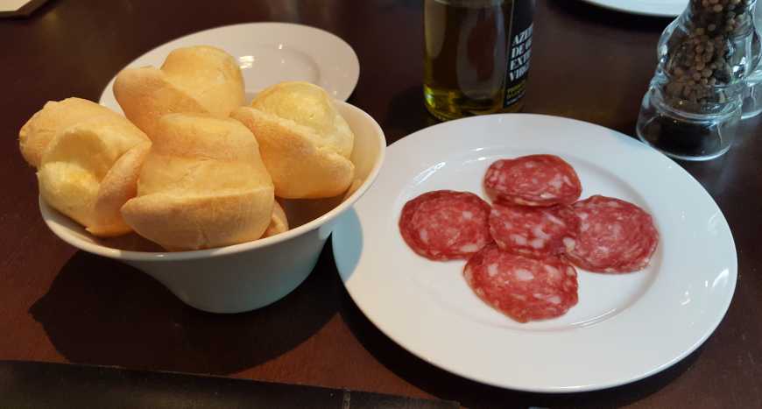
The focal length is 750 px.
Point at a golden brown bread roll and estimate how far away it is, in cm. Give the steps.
Position in the image: (201, 186)
Endpoints: (130, 226), (258, 151)
Size in pixels = sqrt((258 - 130)**2 + (226 - 151)**2) = 148 px
Physical size ~ 6.7 cm
Distance = focal length * physical size / size in pixels = 750 * 6.7 / 148 = 34.0 cm
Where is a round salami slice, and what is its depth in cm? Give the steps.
Position in the image: (522, 284)
Endpoints: (463, 269), (576, 297)
Size in pixels = sqrt((576 - 463)**2 + (297 - 269)**2) = 116 px
Physical size ~ 6.5 cm
Distance = focal length * physical size / size in pixels = 750 * 6.5 / 116 = 42.0 cm
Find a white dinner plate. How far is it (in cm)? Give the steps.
Position in the image: (606, 303)
Endpoints: (333, 240), (732, 282)
Size in pixels = sqrt((732 - 333)**2 + (282 - 240)**2) = 401 px
Physical size ~ 22.3 cm
Distance = focal length * physical size / size in pixels = 750 * 22.3 / 401 = 41.7 cm
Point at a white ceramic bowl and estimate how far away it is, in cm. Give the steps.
Position in the image: (247, 259)
Endpoints: (81, 249), (378, 170)
Size in pixels = sqrt((378 - 81)**2 + (249 - 170)**2) = 307 px
Physical size ~ 15.5 cm
Distance = focal length * physical size / size in pixels = 750 * 15.5 / 307 = 37.9 cm
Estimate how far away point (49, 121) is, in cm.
36.7
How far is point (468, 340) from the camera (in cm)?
38.2
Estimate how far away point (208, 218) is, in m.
0.329
